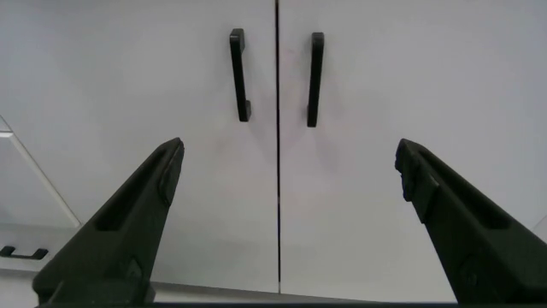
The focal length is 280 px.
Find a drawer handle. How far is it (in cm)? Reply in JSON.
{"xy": [238, 34], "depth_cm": 26.6}
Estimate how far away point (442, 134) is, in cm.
33.5
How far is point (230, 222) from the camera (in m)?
0.489
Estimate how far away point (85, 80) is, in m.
0.334
